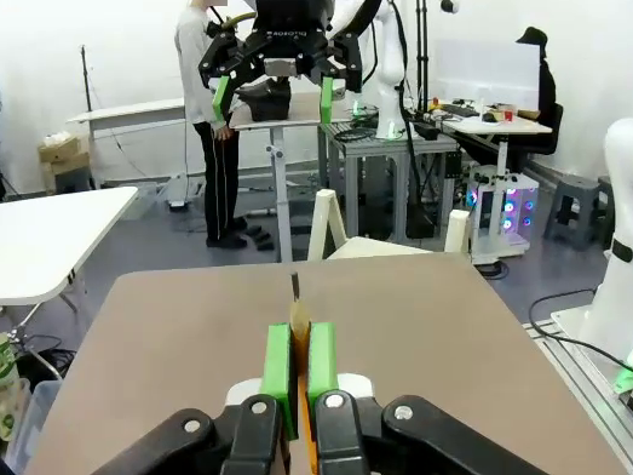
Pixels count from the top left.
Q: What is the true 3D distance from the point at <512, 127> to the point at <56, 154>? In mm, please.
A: roughly 3240 millimetres
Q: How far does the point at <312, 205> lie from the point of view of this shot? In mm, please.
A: roughly 3283 millimetres
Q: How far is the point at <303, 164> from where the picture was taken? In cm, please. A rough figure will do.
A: roughly 391 centimetres
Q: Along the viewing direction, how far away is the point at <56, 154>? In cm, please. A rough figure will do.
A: roughly 302 centimetres
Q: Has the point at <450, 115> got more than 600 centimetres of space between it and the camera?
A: no
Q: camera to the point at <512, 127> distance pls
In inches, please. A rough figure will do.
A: roughly 85 inches
